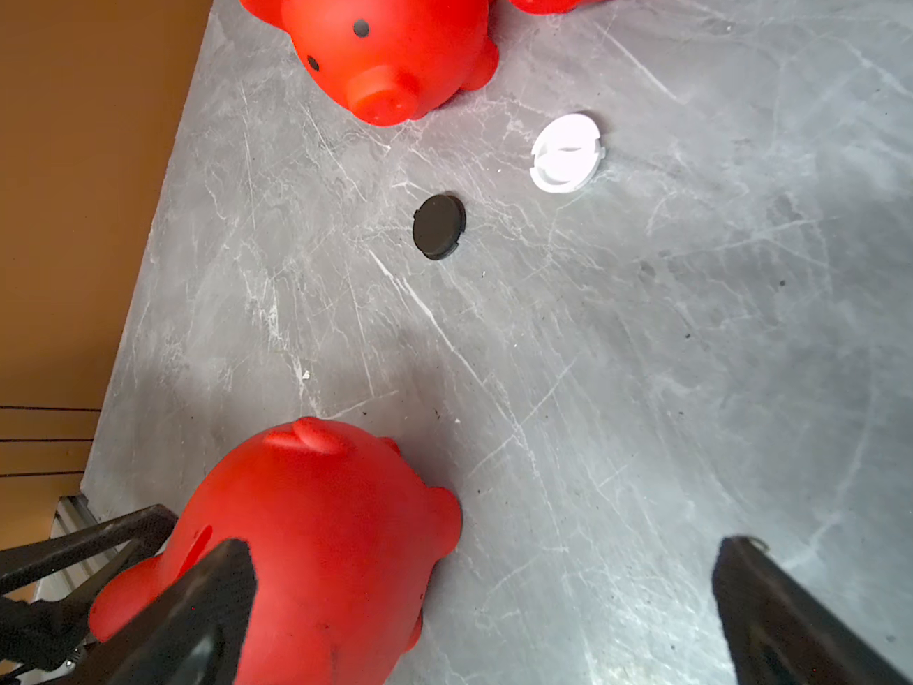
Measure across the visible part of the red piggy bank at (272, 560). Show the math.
True size ~ 9.6 cm
Edge pixels: (191, 497), (398, 659)
Size in pixels = sqrt((398 - 191)**2 + (659 - 497)**2) = 263 px
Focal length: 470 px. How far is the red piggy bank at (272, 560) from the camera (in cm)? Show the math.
Depth = focal length * true size / size in pixels = 470 * 9.6 / 263 = 17.2 cm
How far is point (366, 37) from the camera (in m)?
0.212
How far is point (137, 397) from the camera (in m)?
0.495
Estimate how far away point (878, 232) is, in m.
0.148
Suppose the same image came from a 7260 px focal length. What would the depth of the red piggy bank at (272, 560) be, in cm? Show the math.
Depth = focal length * true size / size in pixels = 7260 * 9.6 / 263 = 265.0 cm
